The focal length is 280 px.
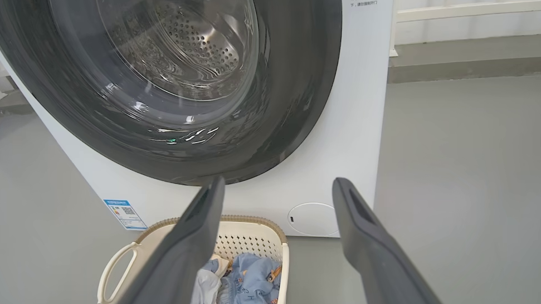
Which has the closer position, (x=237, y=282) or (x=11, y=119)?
(x=237, y=282)

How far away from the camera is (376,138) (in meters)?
0.38

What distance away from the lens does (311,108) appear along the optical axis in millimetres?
315

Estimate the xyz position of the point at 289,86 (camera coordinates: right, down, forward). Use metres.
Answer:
(0.022, -0.075, 0.309)

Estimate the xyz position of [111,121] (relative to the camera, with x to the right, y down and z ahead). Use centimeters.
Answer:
(-24.8, -4.8, 41.9)

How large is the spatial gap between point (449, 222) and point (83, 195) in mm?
939

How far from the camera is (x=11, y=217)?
76.9cm

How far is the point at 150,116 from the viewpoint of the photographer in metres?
0.42

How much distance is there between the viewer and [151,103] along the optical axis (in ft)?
1.40

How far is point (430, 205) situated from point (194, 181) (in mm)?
487

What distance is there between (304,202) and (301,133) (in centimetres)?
18.6

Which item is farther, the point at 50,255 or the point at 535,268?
the point at 50,255

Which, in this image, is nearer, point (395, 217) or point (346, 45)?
point (346, 45)

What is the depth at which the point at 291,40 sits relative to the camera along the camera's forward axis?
27.9 centimetres

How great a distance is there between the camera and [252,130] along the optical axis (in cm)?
36.0

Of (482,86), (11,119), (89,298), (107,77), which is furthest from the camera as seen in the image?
(11,119)

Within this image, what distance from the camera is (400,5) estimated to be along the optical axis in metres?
0.95

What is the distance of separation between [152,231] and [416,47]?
1.14 m

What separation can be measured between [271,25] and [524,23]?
4.073 ft

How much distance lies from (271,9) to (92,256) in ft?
2.16

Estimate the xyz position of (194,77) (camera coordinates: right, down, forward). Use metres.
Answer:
(-0.120, -0.117, 0.422)

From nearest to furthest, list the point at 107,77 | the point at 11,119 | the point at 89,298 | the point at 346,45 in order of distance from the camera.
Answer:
the point at 346,45
the point at 107,77
the point at 89,298
the point at 11,119

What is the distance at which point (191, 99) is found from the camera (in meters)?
0.43
